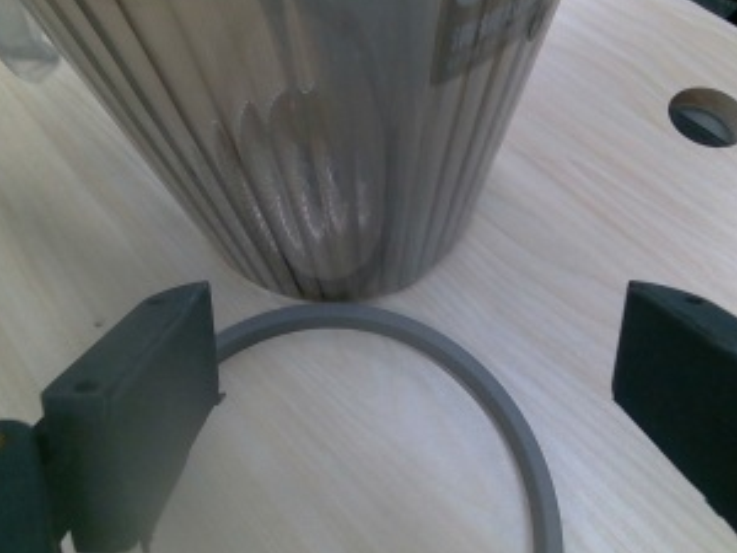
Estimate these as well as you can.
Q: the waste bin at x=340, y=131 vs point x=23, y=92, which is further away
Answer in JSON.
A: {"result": "point x=23, y=92"}
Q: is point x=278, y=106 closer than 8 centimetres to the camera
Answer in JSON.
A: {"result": false}
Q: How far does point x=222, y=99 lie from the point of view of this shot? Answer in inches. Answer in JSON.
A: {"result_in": 6.4}
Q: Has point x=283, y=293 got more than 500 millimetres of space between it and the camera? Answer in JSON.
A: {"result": false}
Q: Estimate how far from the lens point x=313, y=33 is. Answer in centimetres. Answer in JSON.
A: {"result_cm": 14.3}
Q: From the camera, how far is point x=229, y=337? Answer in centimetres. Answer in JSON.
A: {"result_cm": 27.5}
